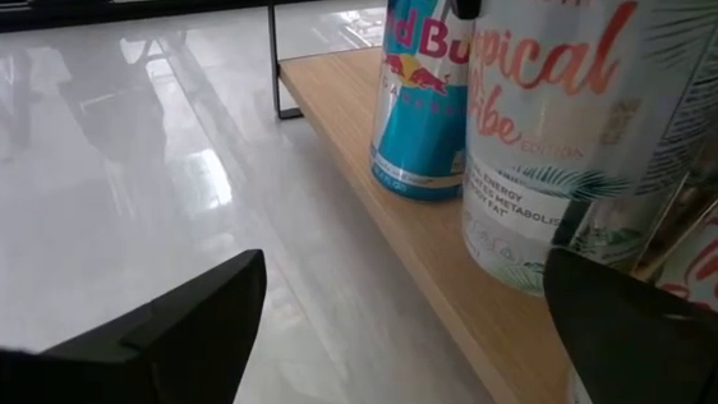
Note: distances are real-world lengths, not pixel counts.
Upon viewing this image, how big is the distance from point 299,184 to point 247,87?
0.431 ft

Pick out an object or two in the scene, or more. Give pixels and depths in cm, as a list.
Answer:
- white can (562, 124): 8.5 cm
- blue can (424, 81): 15.3 cm
- shelf (383, 215): 19.3 cm

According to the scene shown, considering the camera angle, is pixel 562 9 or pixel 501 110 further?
pixel 501 110

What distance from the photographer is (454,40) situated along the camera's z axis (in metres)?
0.139

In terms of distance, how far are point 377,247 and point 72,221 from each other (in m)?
0.172

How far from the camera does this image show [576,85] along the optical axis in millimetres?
79

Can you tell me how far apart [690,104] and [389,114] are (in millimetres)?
111

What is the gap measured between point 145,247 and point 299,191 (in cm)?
9.2

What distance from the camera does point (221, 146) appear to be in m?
0.289

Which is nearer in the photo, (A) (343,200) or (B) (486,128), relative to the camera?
(B) (486,128)

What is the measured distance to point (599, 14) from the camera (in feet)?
0.229

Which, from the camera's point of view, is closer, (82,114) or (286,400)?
(286,400)

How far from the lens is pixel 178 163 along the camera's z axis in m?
0.274

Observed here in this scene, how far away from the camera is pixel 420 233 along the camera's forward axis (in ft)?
0.602

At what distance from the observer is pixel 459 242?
18.1cm

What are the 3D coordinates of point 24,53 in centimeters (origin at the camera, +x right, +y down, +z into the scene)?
(-29.4, -13.1, 36.6)

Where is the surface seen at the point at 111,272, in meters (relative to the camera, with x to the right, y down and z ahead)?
(-0.126, 0.036, 0.211)

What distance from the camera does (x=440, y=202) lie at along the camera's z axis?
0.643 ft
